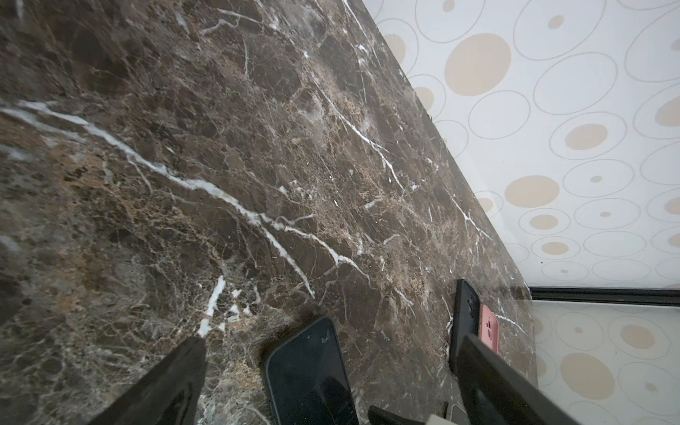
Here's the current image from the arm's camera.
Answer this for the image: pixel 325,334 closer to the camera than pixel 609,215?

yep

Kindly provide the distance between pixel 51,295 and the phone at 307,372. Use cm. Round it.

Looks like 17 centimetres.

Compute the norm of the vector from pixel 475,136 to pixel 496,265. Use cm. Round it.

That's roughly 30 centimetres.

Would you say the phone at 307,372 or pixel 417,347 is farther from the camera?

Pixel 417,347 is more distant.

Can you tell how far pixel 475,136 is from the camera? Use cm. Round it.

I'd estimate 57 centimetres.

